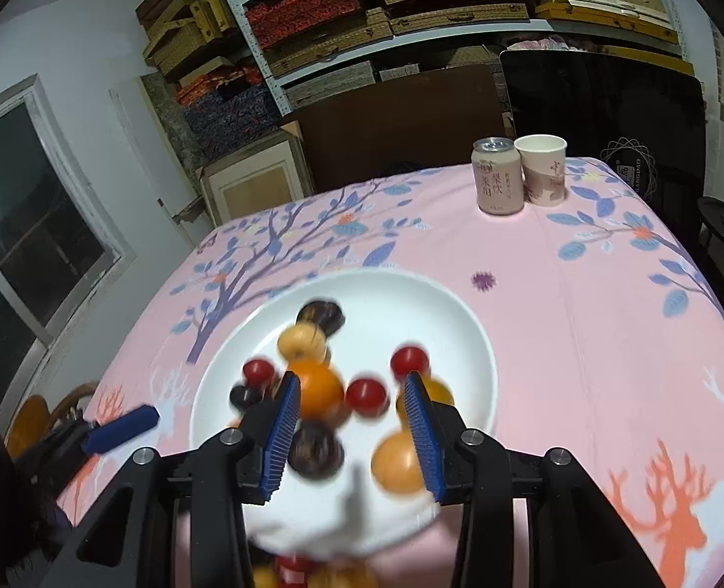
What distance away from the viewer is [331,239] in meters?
0.444

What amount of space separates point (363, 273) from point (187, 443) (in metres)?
0.257

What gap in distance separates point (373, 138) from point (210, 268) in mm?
903

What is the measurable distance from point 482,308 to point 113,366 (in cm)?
56.1

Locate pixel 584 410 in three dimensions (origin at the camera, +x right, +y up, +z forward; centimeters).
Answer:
(15.9, -8.1, 16.3)

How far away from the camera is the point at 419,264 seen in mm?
341

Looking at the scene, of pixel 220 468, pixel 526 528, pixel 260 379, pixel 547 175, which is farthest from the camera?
pixel 547 175

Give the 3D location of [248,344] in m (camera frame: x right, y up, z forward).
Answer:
(-0.116, -0.051, 0.295)

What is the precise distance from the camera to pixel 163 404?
29.8cm

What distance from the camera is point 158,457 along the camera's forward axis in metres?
0.062

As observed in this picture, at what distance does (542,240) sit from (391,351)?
8.47 inches

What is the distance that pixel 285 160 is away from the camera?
3.992 ft

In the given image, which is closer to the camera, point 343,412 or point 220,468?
point 220,468

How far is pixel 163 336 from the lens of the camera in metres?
0.401

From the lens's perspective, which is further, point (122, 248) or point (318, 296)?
point (122, 248)

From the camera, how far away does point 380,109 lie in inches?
41.04

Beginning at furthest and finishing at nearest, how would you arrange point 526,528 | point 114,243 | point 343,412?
point 114,243 → point 343,412 → point 526,528

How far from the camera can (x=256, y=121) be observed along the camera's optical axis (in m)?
1.253

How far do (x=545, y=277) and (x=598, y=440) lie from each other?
16.7 cm

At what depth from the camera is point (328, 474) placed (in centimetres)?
18.6

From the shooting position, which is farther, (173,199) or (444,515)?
(173,199)

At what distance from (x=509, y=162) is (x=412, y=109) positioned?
2.940 feet

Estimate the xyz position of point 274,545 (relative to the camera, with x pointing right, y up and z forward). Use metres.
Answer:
(-0.052, -0.152, 0.132)
